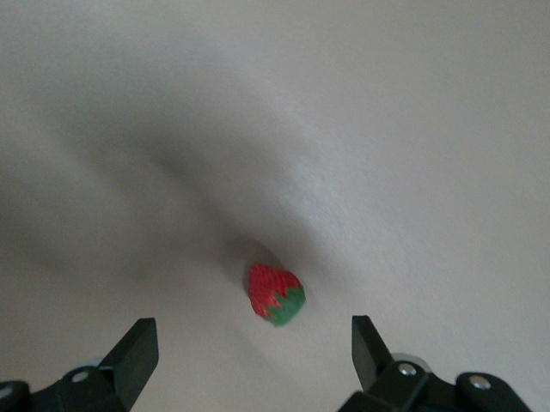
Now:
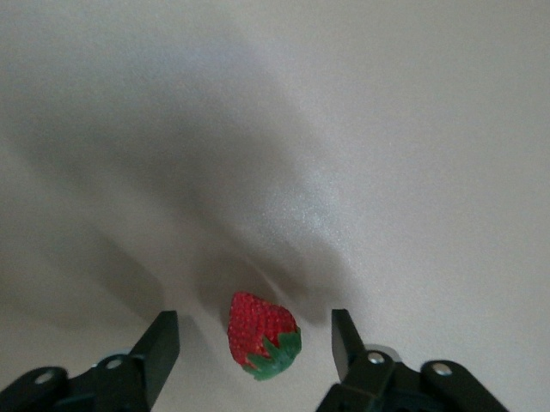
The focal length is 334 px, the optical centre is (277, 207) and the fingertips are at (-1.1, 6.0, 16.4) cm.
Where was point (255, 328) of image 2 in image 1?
[268, 287]
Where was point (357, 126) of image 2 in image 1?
[340, 127]
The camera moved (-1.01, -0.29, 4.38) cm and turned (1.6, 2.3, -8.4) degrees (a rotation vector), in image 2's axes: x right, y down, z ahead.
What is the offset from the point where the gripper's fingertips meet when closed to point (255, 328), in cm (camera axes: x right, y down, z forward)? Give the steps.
In image 1: (268, 287)
Lens distortion: small
With the camera's turn undone = (268, 287) rotated by (-1.6, -2.3, 8.4) degrees = (242, 294)
Shift in y = 294 - 328 = -34 px
Pixels from centre = 294 - 207 = 87 px
Depth = (focal length * move down - pixels from centre * move ahead) / shift = (334 * (-0.29) - 87 * 4.38) / (-34) = (-96.86 - 381.06) / (-34) = -477.92 / (-34) = 14.1 cm
Right of the camera = (x - centre x) * depth / focal length = (255 - 277) * 14.1 / 334 = -0.9 cm
Down from the camera = (y - centre y) * depth / focal length = (328 - 207) * 14.1 / 334 = 5.1 cm
From the fingertips = (right, down, depth) - fingertips = (-0.9, 5.1, 14.1) - (-1.1, 6.0, 16.4) = (0.2, -0.9, -2.3) cm
If I closed now, would that point be between the fingertips? maybe
